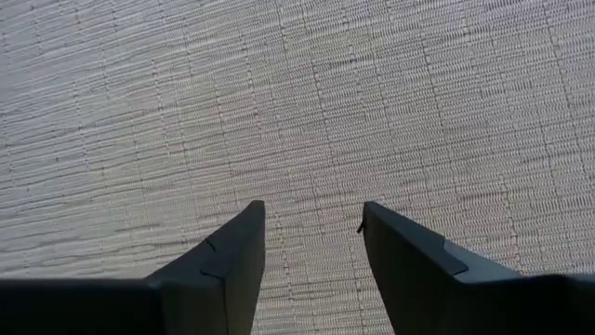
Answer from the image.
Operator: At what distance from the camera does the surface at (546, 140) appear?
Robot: 14.2 centimetres
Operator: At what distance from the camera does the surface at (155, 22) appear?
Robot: 17.9 centimetres
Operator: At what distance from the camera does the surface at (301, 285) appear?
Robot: 16.2 centimetres
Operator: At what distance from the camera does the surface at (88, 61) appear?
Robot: 18.6 centimetres
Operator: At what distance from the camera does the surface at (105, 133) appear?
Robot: 18.3 centimetres
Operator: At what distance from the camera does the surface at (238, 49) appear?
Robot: 17.0 centimetres
